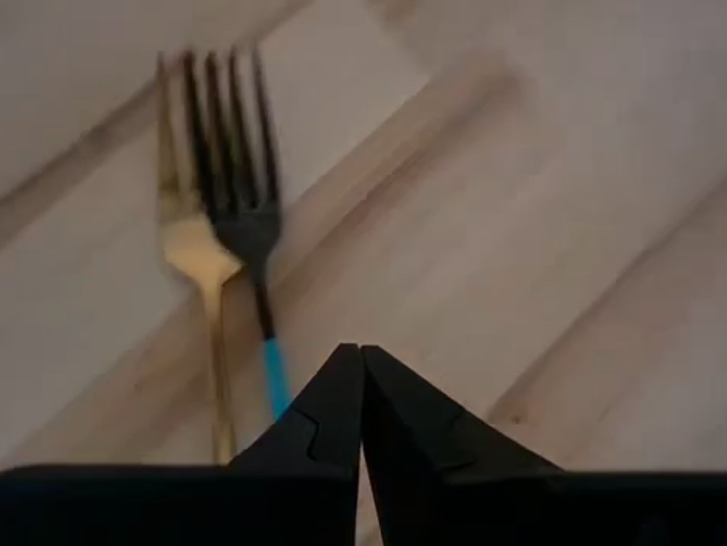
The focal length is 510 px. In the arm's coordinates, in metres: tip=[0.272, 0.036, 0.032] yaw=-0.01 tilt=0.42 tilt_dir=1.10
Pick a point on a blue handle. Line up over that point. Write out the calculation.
Blue handle: pixel (275, 376)
Where the gripper would land: (324, 352)
Offset right in the image ≈ -0.015 m
Offset up in the image ≈ -0.007 m
Image right, in the arm's axes = (cos(yaw), sin(yaw)) = (cos(-0.01), sin(-0.01)) = (1.000, -0.010)
Image up, in the arm's axes = (-sin(yaw), cos(yaw)) = (0.010, 1.000)
Move = offset right * image right + offset up * image up = -0.015 * (1.000, -0.010) + (-0.007) * (0.010, 1.000) = (-0.015, -0.007) m
Goal = tip + move = (0.272, 0.036) + (-0.015, -0.007) = (0.257, 0.029) m
Distance to move = sqrt((-0.015)^2 + (-0.007)^2) = 0.017 m
Already lined up (within 0.02 m)? 0.017 < 0.02, so yes
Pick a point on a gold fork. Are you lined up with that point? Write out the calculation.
Gold fork: pixel (198, 248)
Where the gripper would land: (324, 352)
Offset right in the image ≈ -0.037 m
Offset up in the image ≈ 0.031 m
Image right, in the arm's axes = (cos(yaw), sin(yaw)) = (cos(-0.01), sin(-0.01)) = (1.000, -0.010)
Image up, in the arm's axes = (-sin(yaw), cos(yaw)) = (0.010, 1.000)
Move = offset right * image right + offset up * image up = -0.037 * (1.000, -0.010) + 0.031 * (0.010, 1.000) = (-0.037, 0.031) m
Goal = tip + move = (0.272, 0.036) + (-0.037, 0.031) = (0.235, 0.067) m
Distance to move = sqrt((-0.037)^2 + 0.031^2) = 0.048 m
Lined up (within 0.02 m)? 0.048 >= 0.02, so no
